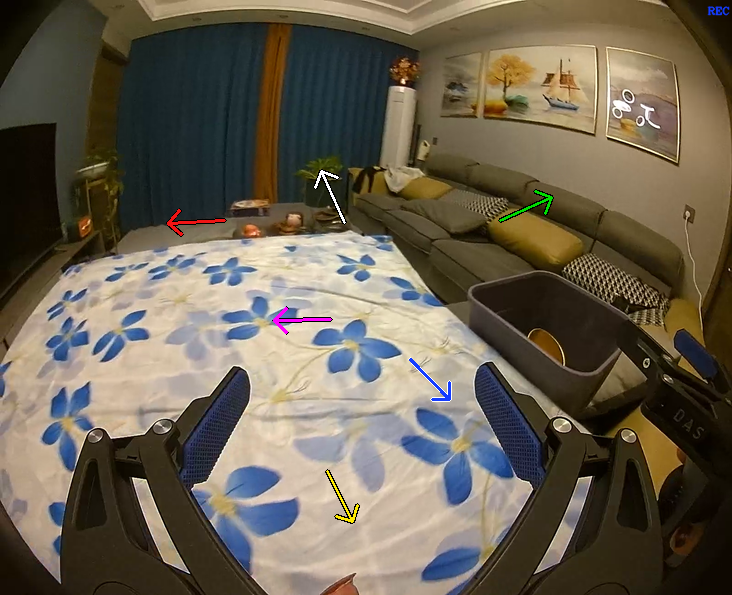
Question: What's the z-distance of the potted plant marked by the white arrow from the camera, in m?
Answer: 1.36 meters.

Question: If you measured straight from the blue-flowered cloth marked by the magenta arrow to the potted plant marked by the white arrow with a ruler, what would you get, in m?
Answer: 1.22 meters.

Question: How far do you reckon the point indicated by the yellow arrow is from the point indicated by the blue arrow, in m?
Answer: 0.16 meters.

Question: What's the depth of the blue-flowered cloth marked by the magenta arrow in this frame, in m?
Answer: 0.35 meters.

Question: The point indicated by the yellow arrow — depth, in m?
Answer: 0.15 meters.

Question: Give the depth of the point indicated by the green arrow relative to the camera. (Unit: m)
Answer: 1.53 meters.

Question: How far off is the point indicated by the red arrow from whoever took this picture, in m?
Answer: 2.63 meters.

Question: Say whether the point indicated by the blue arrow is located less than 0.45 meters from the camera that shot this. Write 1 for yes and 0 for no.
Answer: 1

